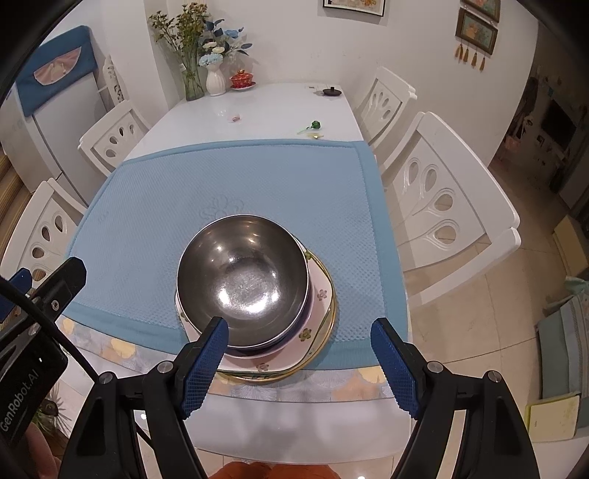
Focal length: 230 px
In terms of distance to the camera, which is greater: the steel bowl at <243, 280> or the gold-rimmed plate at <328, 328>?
gold-rimmed plate

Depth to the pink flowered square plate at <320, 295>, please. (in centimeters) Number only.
26.4

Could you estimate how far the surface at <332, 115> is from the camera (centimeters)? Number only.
62.0

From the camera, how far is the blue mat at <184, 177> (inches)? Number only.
17.7

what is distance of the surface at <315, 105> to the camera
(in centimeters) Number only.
66.9

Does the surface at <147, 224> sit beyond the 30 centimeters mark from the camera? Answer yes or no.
yes

